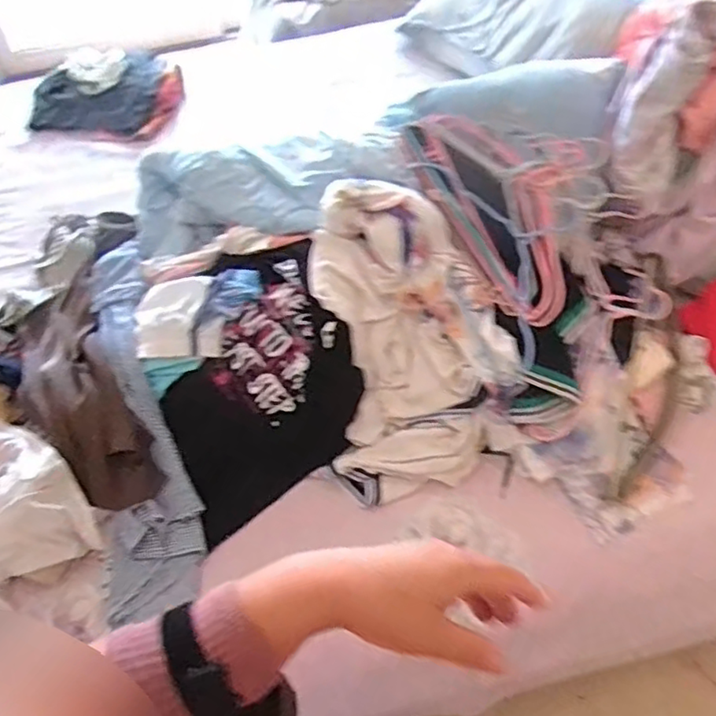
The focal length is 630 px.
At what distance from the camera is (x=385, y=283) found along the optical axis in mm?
1045

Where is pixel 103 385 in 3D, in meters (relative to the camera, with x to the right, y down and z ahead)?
(-0.415, 0.046, 1.030)

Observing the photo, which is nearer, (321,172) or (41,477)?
(41,477)

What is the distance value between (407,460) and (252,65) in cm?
129.3

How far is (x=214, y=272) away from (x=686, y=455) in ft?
2.790

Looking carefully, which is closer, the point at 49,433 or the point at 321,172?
the point at 49,433

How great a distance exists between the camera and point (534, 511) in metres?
0.994

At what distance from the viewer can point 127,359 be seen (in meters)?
1.035

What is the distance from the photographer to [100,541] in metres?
0.956

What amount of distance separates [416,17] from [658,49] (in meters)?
0.808

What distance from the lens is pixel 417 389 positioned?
3.398 feet

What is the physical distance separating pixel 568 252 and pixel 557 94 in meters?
0.322

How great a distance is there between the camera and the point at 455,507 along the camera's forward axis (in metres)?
1.003

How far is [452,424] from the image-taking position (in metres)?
1.019

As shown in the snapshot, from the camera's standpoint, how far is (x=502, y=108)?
1.138m

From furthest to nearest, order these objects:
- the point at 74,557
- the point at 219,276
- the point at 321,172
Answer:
the point at 321,172
the point at 219,276
the point at 74,557

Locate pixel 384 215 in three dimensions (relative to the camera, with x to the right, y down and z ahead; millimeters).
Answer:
(43, -235, 1039)

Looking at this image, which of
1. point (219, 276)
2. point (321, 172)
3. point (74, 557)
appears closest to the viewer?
point (74, 557)

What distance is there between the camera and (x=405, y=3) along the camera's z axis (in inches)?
78.60

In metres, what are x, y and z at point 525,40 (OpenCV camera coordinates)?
(0.393, -0.743, 1.478)

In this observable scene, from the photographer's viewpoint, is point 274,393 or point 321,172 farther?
point 321,172

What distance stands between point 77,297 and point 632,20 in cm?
125.2

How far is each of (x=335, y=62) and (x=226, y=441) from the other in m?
1.219
